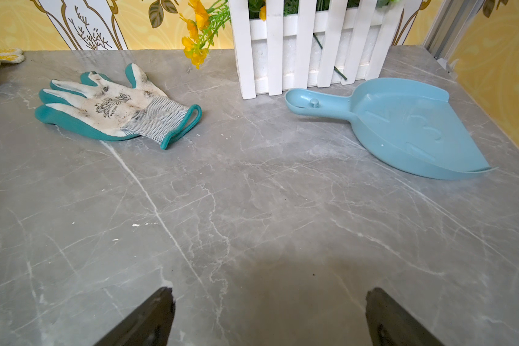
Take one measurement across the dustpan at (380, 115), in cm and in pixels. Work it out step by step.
Physical size ≈ 20.5 cm
Edge pixels: (300, 89), (478, 148)
Apparent size = √((478 - 300)² + (148 - 89)²) = 188 px
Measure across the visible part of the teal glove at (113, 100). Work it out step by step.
Physical size ≈ 21.4 cm
Edge pixels: (41, 90), (201, 114)
Apparent size = √((201 - 41)² + (114 - 90)²) = 162 px
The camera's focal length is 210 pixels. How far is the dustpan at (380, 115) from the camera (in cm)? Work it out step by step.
Distance from the camera = focal length · physical size / apparent size = 210 · 20.5 / 188 = 22.9 cm
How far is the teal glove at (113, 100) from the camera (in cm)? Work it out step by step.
Distance from the camera = focal length · physical size / apparent size = 210 · 21.4 / 162 = 27.7 cm
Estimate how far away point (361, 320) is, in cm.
13.8
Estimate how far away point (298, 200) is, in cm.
19.3
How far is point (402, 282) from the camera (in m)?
0.15
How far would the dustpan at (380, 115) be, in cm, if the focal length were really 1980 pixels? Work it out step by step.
Distance from the camera = focal length · physical size / apparent size = 1980 · 20.5 / 188 = 215.9 cm
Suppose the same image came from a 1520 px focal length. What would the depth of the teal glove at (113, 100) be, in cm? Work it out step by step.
Distance from the camera = focal length · physical size / apparent size = 1520 · 21.4 / 162 = 200.8 cm
